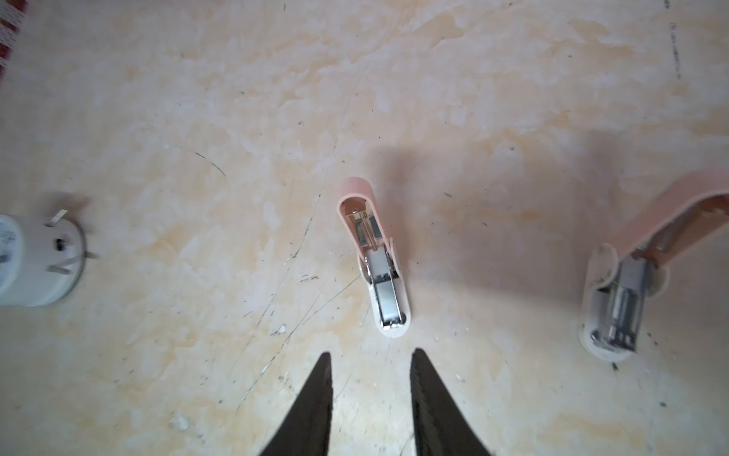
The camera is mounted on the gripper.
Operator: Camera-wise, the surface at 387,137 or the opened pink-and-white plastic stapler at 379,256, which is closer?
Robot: The opened pink-and-white plastic stapler at 379,256
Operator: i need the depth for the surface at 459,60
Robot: Approximately 216 millimetres
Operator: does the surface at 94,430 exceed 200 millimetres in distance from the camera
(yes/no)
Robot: Yes
